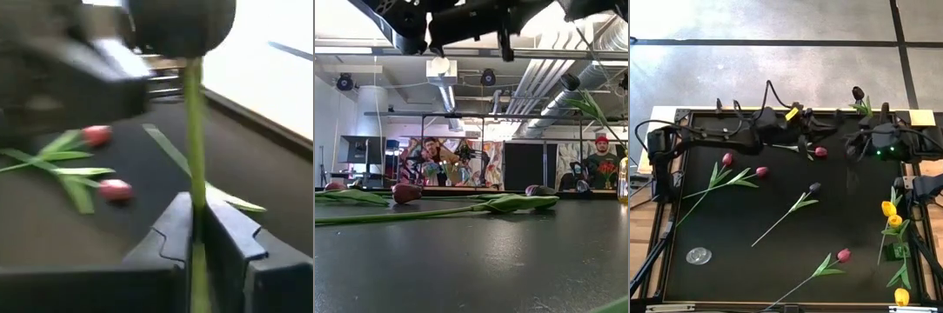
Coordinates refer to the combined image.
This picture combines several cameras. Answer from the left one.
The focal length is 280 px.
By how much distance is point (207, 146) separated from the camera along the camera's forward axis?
514 millimetres

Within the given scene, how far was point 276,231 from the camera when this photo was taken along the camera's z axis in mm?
392

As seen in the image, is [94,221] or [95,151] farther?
[95,151]

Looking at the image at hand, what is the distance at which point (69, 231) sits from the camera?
47.9cm

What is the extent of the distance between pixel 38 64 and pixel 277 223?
38.8 centimetres

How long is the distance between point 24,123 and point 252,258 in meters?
0.112

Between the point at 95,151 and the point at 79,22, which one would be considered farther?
the point at 95,151

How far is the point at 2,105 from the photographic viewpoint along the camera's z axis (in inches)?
5.01

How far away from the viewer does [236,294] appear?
0.218 ft

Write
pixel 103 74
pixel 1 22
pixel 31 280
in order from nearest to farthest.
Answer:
pixel 31 280 < pixel 103 74 < pixel 1 22

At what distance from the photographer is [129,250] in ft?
1.418

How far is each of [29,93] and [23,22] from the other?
28 mm

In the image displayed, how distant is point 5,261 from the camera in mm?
475

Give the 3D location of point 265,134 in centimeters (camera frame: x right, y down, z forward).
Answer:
(19.6, -4.0, 49.4)

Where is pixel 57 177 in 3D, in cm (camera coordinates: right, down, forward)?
(-18.8, 4.1, 55.7)

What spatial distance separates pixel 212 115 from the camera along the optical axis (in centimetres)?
55.7

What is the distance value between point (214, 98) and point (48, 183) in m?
0.363
